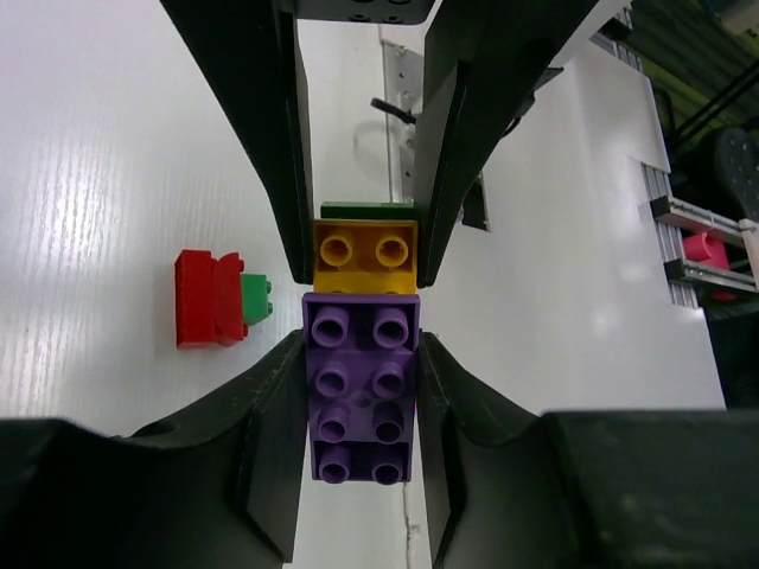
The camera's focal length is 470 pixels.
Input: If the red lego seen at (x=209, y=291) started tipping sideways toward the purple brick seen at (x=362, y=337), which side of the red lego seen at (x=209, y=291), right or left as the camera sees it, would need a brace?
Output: right
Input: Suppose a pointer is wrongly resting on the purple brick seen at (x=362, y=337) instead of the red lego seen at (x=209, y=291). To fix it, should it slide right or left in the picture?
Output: left
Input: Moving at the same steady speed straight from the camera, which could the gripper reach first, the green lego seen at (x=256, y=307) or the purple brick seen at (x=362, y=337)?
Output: the purple brick
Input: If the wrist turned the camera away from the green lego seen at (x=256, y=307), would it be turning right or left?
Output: right
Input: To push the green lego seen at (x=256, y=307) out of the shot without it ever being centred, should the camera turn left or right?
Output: right
